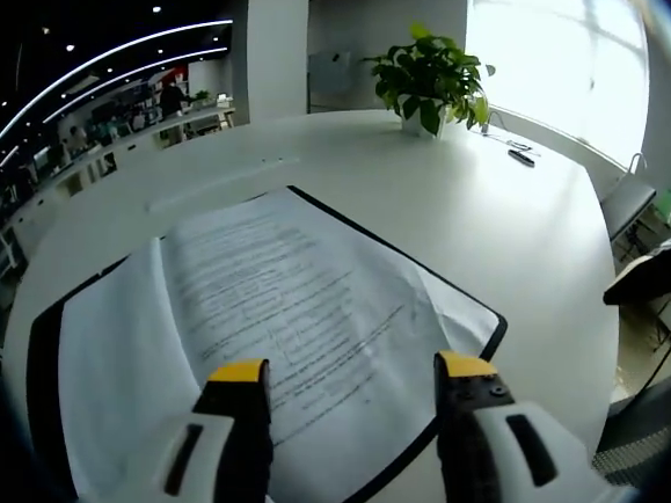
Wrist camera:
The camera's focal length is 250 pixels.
(1) the potted plant located at column 429, row 79 further than 100 centimeters from cam
Yes or no?
Solution: No
(2) What's the length of the vector from the potted plant located at column 429, row 79 to pixel column 410, row 224?
Solution: 50.9 centimeters
(3) Find the depth of the printed page located at column 290, row 305.
Solution: 16.9 centimeters
